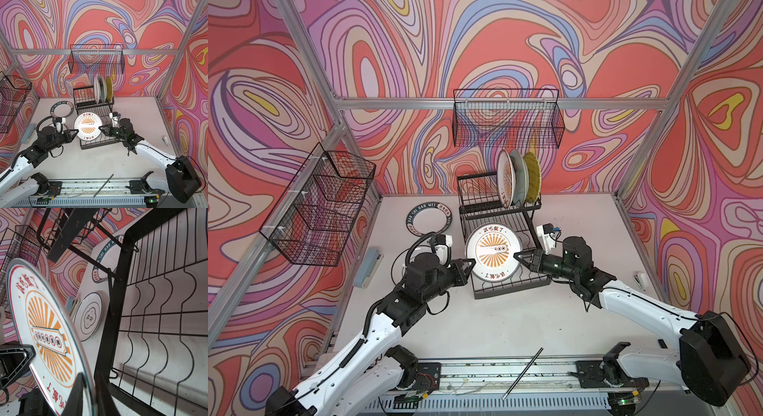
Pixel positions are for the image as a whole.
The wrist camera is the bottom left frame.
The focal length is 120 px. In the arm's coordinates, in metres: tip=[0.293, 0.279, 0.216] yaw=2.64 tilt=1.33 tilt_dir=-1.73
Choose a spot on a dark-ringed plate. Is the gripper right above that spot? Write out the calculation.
Dark-ringed plate: pixel (88, 316)
Going straight down, the gripper lands at: (181, 393)
Gap right in the image: about -0.238 m
Gap up in the image: about 0.291 m
Image right, in the arm's axes = (cos(yaw), sin(yaw)) = (cos(2.64), sin(2.64)) = (-0.877, 0.481)
Image up, in the arm's axes = (-sin(yaw), cos(yaw)) = (-0.481, -0.877)
Move = gap right * image right + gap up * image up = -0.238 * (-0.877, 0.481) + 0.291 * (-0.481, -0.877) = (0.069, -0.370) m
New position = tip + move = (0.293, 0.279) + (0.069, -0.370) = (0.362, -0.091) m
Length of the move = sqrt(0.069^2 + (-0.370)^2) = 0.376 m
Lined up (within 0.02 m)? 0.376 >= 0.02, so no
